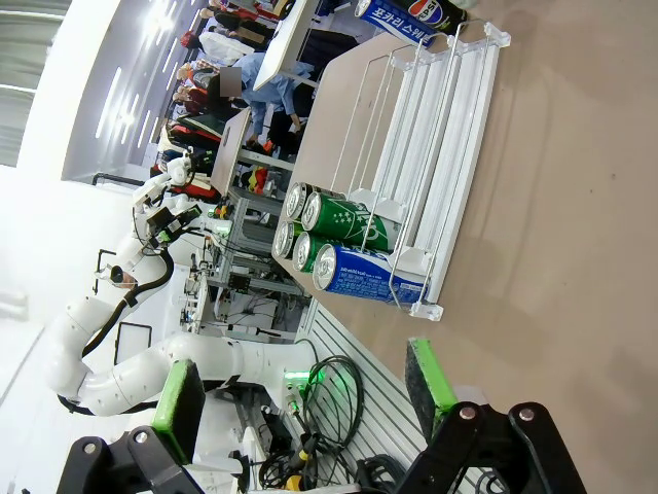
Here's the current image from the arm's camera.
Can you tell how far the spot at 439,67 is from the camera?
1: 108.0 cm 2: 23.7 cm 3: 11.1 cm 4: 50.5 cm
4
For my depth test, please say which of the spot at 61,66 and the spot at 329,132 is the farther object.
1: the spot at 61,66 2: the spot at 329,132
1
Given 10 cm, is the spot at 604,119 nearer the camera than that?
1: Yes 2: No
2
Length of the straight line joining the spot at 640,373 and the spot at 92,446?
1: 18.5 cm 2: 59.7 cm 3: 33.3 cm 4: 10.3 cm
3
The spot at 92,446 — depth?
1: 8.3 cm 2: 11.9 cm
1
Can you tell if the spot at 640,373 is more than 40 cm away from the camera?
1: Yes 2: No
2
